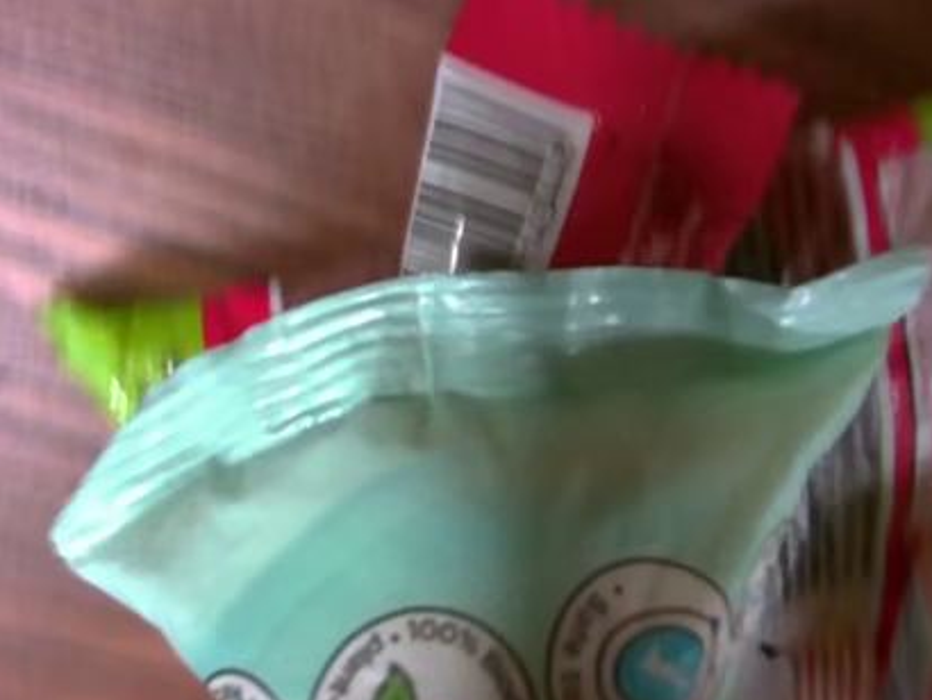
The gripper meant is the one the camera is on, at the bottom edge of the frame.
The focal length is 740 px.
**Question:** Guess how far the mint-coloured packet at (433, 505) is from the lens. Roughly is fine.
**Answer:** 0.07 m

